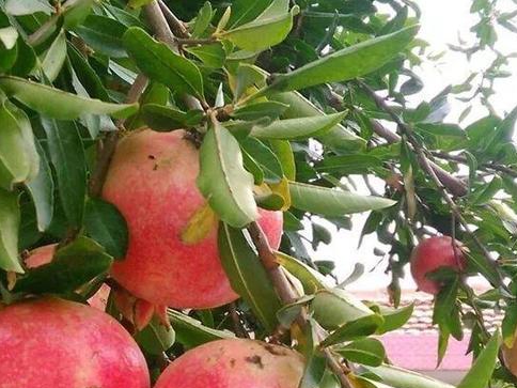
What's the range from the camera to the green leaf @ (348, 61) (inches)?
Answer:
~23.6 inches.
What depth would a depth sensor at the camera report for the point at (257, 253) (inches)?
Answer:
~24.0 inches.
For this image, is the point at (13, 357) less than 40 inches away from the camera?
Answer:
Yes.
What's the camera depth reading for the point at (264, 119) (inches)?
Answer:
~23.7 inches.
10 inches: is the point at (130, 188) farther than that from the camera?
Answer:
Yes.
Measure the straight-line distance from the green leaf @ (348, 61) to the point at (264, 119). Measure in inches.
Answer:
~1.7 inches.
